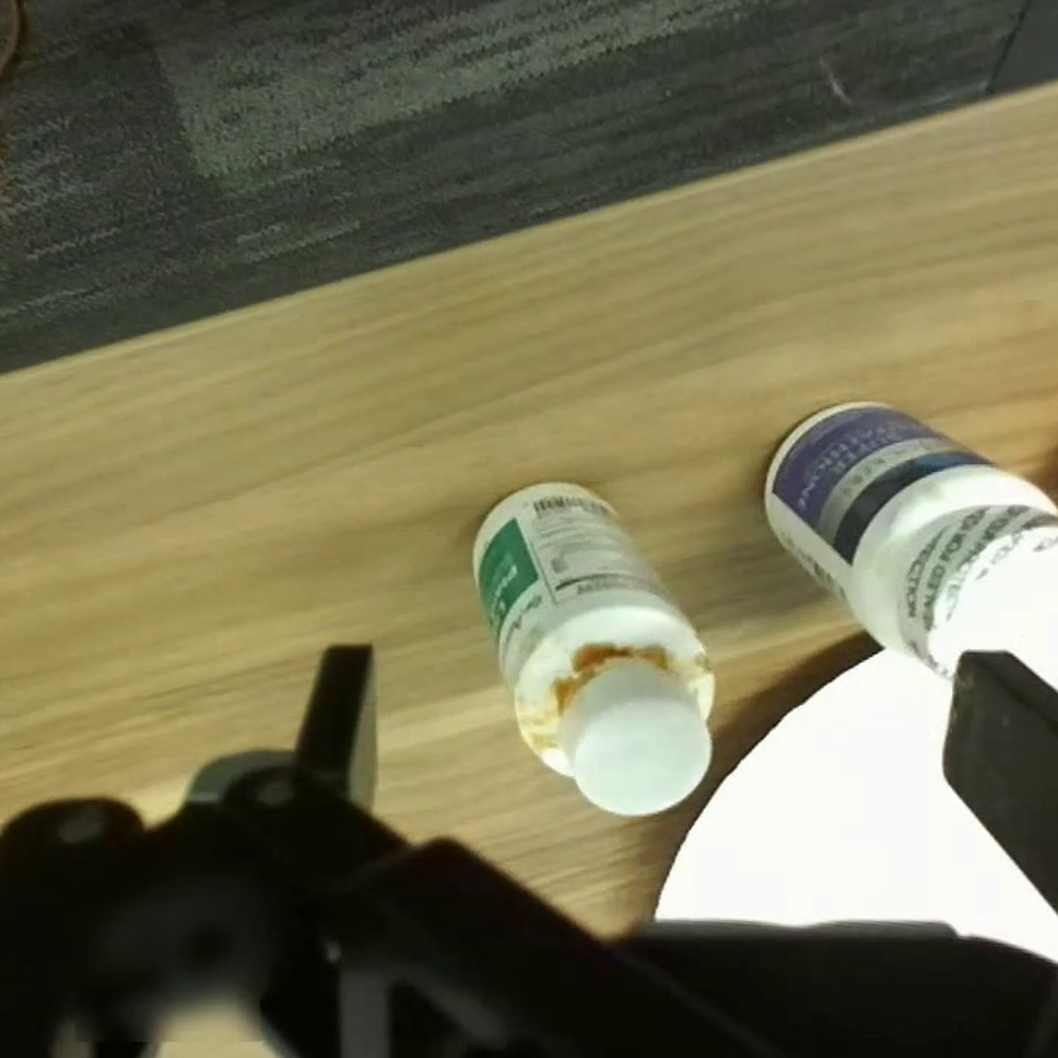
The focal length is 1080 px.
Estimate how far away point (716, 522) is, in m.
0.29
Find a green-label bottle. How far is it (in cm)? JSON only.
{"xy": [584, 634], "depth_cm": 21.4}
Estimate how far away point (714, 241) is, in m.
0.26
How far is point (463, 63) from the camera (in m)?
1.24
